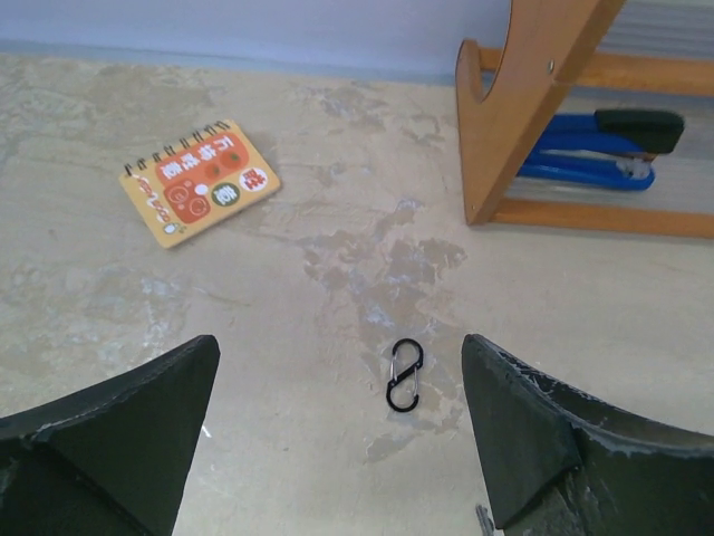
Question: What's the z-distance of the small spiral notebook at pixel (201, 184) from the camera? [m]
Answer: Somewhere near 0.346 meters.

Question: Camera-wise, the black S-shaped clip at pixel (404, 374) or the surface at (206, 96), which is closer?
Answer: the black S-shaped clip at pixel (404, 374)

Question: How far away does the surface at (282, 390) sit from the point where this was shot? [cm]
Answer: Estimated at 29.4 centimeters.

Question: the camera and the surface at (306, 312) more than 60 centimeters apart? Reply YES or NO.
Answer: NO

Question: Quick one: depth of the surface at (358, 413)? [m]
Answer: The surface at (358, 413) sits about 0.291 meters away.

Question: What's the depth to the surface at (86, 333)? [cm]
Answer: It's 30.1 centimeters away.

